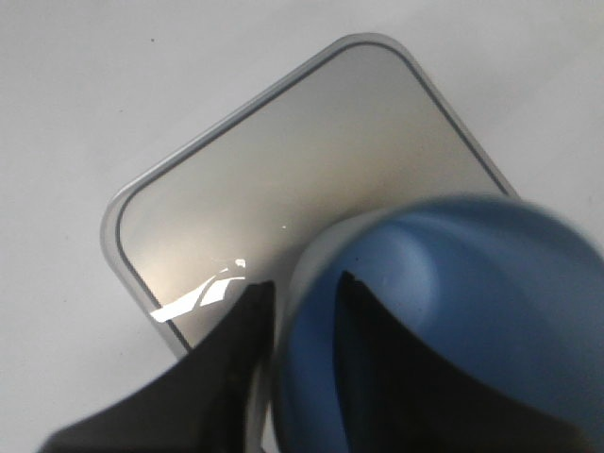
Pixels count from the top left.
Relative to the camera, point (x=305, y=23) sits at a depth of 22.5 cm.
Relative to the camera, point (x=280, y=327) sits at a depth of 16.8 cm.
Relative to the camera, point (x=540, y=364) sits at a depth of 17.7 cm.
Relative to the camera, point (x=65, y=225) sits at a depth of 21.0 cm.
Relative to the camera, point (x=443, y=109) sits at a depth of 21.1 cm.
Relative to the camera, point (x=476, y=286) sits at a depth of 18.9 cm.
